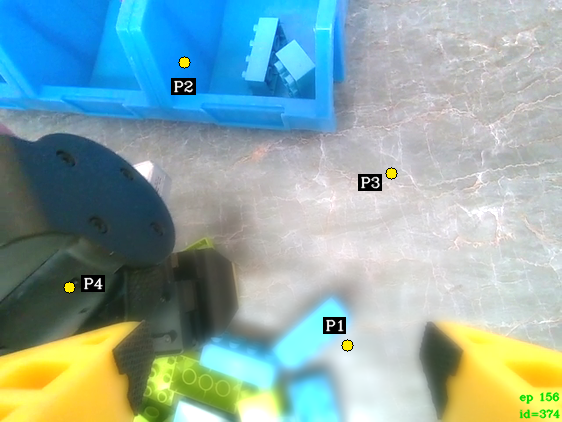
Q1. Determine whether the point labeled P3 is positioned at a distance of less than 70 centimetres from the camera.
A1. yes

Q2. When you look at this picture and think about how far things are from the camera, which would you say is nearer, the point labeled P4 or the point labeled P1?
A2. the point labeled P4

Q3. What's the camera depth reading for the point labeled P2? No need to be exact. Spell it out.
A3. thirty-one centimetres

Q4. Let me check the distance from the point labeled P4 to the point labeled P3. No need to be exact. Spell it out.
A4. twenty-six centimetres

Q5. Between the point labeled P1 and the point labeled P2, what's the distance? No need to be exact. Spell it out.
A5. twenty-nine centimetres

